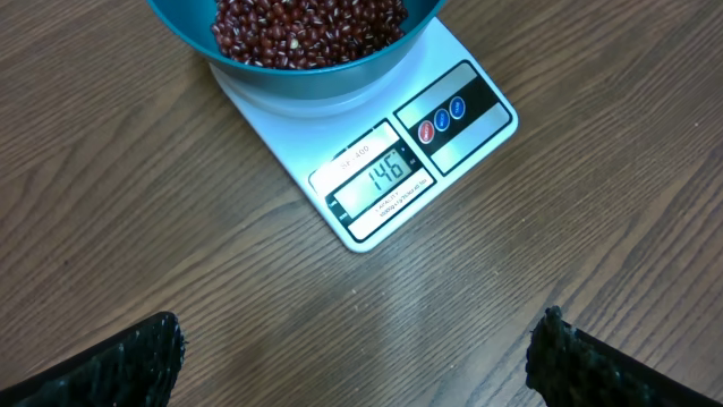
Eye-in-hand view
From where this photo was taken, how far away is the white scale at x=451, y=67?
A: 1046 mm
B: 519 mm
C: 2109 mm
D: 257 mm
D
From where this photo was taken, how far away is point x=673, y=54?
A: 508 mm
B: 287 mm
B
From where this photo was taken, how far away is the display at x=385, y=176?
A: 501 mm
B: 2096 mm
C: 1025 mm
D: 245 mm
D
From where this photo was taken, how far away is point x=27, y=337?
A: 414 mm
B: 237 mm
B
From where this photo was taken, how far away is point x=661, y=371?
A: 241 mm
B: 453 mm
A
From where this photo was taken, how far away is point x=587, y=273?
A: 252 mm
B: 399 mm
A
